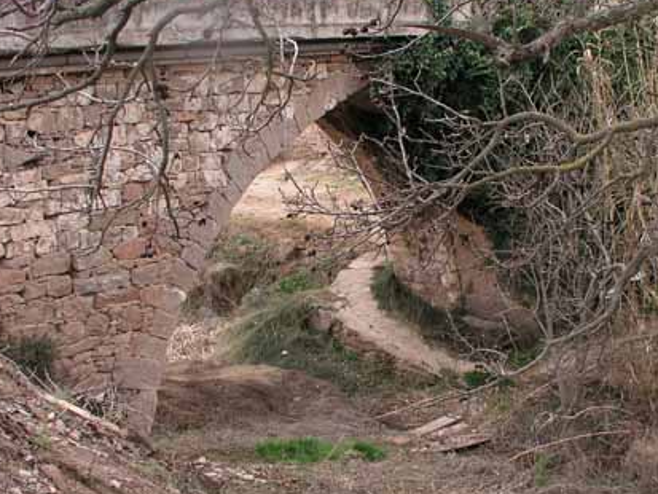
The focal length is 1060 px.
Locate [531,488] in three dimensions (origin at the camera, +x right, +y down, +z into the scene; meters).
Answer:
(1.41, 1.69, 7.39)

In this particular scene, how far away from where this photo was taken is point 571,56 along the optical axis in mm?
9834

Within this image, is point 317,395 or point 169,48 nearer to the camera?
point 169,48

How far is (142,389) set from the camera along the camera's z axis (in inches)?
327

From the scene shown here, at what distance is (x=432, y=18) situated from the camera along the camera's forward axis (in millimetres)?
9668

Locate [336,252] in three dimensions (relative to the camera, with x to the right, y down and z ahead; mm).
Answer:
(33, 23, 4372)

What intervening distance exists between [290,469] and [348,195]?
887cm

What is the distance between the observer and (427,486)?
714 cm

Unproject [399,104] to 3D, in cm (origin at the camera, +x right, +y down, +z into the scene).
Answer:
(68, -137, 1019)

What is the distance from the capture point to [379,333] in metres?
11.9

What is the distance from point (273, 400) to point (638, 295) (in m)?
3.77

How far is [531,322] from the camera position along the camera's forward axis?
1125 cm

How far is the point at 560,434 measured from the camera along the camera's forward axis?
8122mm

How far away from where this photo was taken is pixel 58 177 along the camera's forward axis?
24.6 feet

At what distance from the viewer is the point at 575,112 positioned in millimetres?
8763

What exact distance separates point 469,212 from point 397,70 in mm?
2076

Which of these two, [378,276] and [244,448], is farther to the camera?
[378,276]

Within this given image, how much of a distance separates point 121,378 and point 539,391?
3.29 metres

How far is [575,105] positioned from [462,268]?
3449 mm

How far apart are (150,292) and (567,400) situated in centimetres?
332

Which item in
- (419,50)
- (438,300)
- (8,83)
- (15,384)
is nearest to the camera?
(15,384)

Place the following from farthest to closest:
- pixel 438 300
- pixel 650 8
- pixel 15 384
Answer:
1. pixel 438 300
2. pixel 15 384
3. pixel 650 8

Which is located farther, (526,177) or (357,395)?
(357,395)
